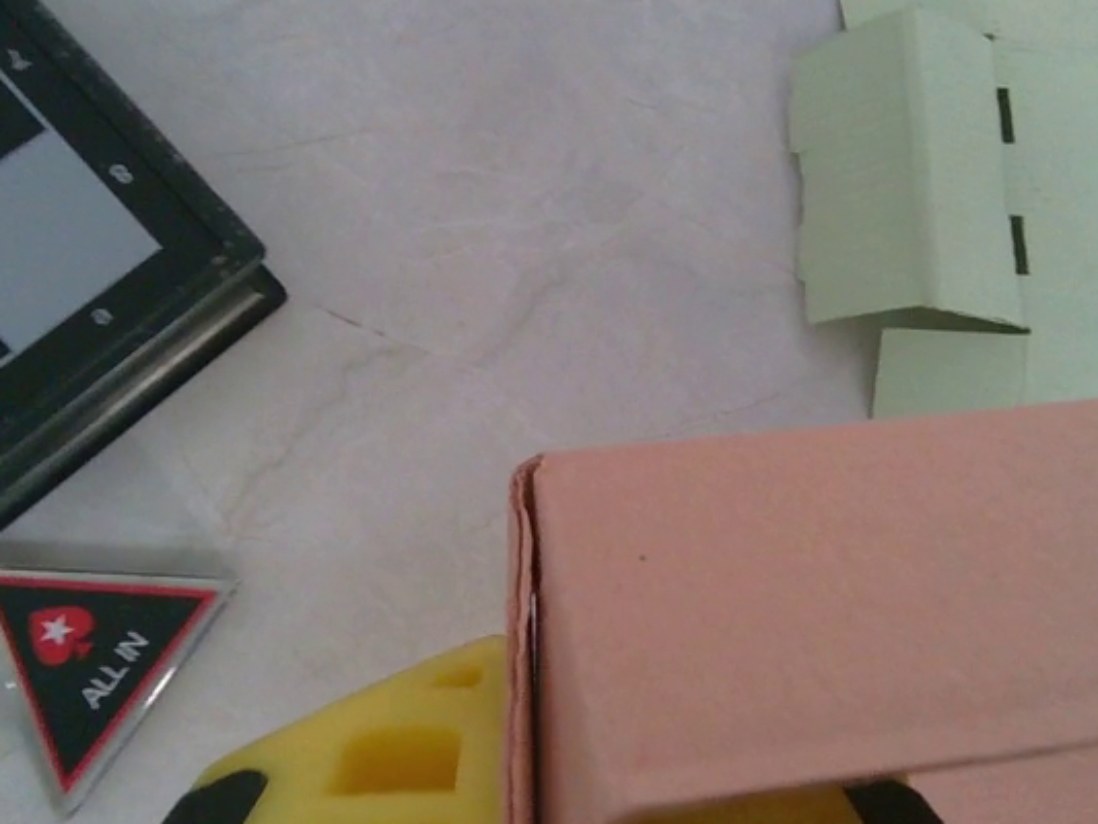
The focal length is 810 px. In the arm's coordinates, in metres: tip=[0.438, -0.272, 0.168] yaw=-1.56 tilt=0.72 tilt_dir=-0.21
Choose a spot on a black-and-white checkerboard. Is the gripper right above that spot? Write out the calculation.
Black-and-white checkerboard: pixel (17, 275)
Spot straight below the gripper: (449, 624)
Offset right in the image ≈ -0.106 m
Offset up in the image ≈ 0.082 m
Image right, in the arm's axes = (cos(yaw), sin(yaw)) = (cos(-1.56), sin(-1.56)) = (0.011, -1.000)
Image up, in the arm's axes = (-sin(yaw), cos(yaw)) = (1.000, 0.011)
Move = offset right × image right + offset up × image up = -0.106 × (0.011, -1.000) + 0.082 × (1.000, 0.011) = (0.081, 0.107) m
Goal = tip + move = (0.438, -0.272) + (0.081, 0.107) = (0.519, -0.165) m
Distance to move = √(0.081² + 0.107²) = 0.134 m
Lined up (within 0.02 m)? 0.134 ≥ 0.02, so no
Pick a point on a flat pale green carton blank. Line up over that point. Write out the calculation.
Flat pale green carton blank: pixel (1047, 151)
Spot straight below the gripper: (449, 624)
Offset right in the image ≈ 0.192 m
Offset up in the image ≈ 0.147 m
Image right, in the arm's axes = (cos(yaw), sin(yaw)) = (cos(-1.56), sin(-1.56)) = (0.011, -1.000)
Image up, in the arm's axes = (-sin(yaw), cos(yaw)) = (1.000, 0.011)
Move = offset right × image right + offset up × image up = 0.192 × (0.011, -1.000) + 0.147 × (1.000, 0.011) = (0.149, -0.190) m
Goal = tip + move = (0.438, -0.272) + (0.149, -0.190) = (0.587, -0.462) m
Distance to move = √(0.149² + (-0.190)²) = 0.241 m
Lined up to begin with (within 0.02 m)? 0.241 ≥ 0.02, so no
